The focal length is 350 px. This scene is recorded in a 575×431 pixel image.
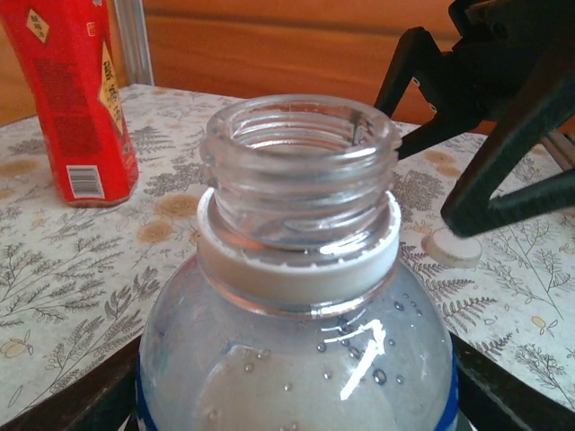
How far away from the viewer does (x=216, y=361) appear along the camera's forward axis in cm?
6.4

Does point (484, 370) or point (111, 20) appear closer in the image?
point (484, 370)

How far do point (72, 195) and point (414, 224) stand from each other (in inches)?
11.84

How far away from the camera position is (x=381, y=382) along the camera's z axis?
0.204 ft

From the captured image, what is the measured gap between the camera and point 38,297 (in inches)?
8.74

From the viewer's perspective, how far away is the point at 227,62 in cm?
65.1

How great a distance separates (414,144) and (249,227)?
163 millimetres

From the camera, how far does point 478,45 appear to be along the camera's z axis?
171 millimetres

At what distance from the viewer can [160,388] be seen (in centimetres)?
6.6

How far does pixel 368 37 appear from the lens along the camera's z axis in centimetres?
55.7

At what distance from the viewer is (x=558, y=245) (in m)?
0.299

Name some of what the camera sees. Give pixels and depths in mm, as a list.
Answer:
- blue-label bottle [296,296]: 65 mm

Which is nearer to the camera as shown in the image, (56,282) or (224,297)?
(224,297)

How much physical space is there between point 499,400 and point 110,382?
7.0 centimetres

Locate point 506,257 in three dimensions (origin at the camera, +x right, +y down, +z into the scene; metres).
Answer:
(0.177, 0.035, 0.282)

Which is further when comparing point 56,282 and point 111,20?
point 111,20

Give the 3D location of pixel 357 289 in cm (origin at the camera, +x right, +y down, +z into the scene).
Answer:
(1.3, 1.4, 6.7)

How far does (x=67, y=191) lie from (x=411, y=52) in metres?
0.285
